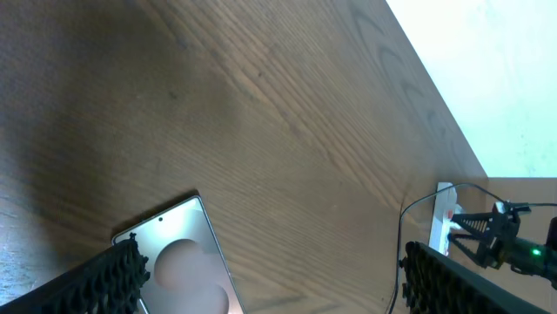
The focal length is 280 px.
**Find the depth of the point at [250, 39].**
12.5 inches

**What's the distance between the point at [395, 42] and the point at [250, 39]?**
14.4 inches

**Tell me which of the point at [216, 120] and the point at [395, 42] sits nearer to the lens.**
the point at [216, 120]

**In terms of depth, which comes first from the camera: the point at [352, 274] or the point at [133, 183]?**
the point at [133, 183]

**If I'm looking through this camera, how far away is the point at [325, 249]?**
15.6 inches

**what depth is the point at [300, 187] at**
14.4 inches

**Please determine how far apart the point at [216, 120] and the point at [352, 274] are.**
12.6 inches

